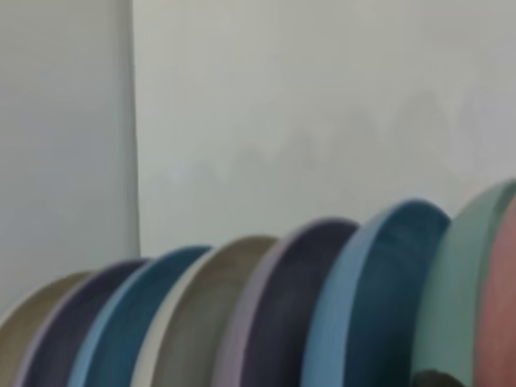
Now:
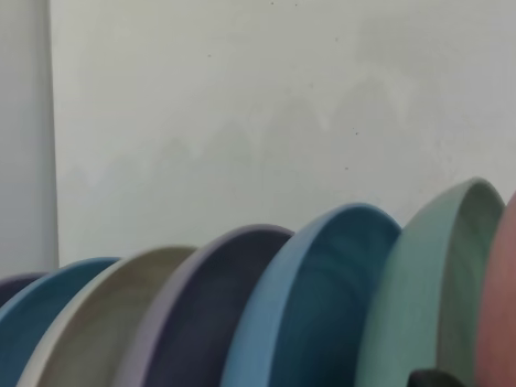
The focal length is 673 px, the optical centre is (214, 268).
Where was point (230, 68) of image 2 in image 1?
[291, 97]
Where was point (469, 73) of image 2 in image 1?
[501, 98]
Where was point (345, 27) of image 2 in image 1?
[392, 60]
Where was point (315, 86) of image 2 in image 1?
[366, 111]
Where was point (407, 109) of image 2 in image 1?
[447, 130]
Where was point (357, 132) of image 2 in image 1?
[403, 151]
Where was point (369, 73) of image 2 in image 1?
[414, 99]
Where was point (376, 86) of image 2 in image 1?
[420, 110]
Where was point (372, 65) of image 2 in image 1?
[416, 92]
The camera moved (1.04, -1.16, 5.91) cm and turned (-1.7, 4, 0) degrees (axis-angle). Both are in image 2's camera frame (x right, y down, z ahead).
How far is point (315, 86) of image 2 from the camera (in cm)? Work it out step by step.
In image 1: (366, 111)
Lens distortion: small
Without the rotation = (366, 111) rotated by (1.7, -4, 0) degrees = (318, 92)
Shift in y = 92 - 86 = 6 px, too small to triangulate
Depth by eye ≈ 37.2 cm
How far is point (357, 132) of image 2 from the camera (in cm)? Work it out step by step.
In image 1: (403, 151)
Lens distortion: small
Without the rotation = (403, 151) rotated by (1.7, -4, 0) degrees = (354, 132)
Shift in x = 354 - 357 = -3 px, too small to triangulate
Depth by eye ≈ 36.0 cm
